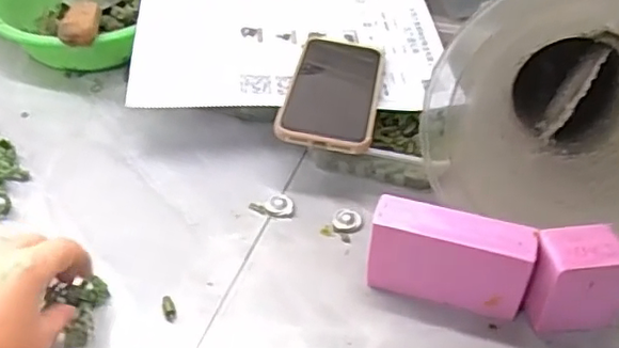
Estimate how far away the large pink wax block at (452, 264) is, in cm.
45.3
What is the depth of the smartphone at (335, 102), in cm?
58.2
